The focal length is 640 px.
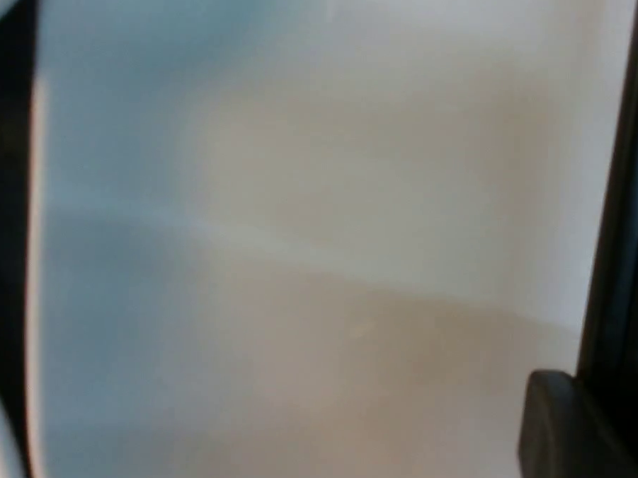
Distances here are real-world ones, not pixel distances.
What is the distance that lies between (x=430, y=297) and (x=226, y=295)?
4.8cm

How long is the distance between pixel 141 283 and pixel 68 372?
0.030 m

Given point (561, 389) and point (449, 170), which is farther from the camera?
point (449, 170)

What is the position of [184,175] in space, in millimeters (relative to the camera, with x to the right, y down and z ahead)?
(-29, -14, 143)

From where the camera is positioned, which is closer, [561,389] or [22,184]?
[561,389]

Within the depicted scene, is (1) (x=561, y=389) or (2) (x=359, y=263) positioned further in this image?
(2) (x=359, y=263)

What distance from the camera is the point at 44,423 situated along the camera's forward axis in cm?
16.3

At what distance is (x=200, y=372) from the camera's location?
0.159m

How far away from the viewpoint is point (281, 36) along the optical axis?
13.1 cm

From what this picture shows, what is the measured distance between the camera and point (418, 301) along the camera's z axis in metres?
0.149

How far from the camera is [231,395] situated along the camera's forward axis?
0.526 ft

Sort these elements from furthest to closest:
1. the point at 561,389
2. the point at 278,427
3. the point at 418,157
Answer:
the point at 278,427
the point at 418,157
the point at 561,389

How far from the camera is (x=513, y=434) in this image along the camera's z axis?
0.158 m

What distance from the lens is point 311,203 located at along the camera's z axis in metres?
0.143

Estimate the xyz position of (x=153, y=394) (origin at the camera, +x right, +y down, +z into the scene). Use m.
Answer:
(-0.040, 0.038, 0.160)

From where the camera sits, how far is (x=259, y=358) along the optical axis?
6.17 inches

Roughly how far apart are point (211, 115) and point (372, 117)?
3.4 centimetres

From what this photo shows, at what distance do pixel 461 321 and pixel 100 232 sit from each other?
8.5 centimetres

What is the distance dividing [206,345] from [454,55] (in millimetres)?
87

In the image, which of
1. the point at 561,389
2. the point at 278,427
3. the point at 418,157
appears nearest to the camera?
the point at 561,389

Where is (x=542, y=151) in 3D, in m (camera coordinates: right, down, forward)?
(0.048, -0.019, 0.135)

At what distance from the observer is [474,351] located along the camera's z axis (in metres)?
0.152
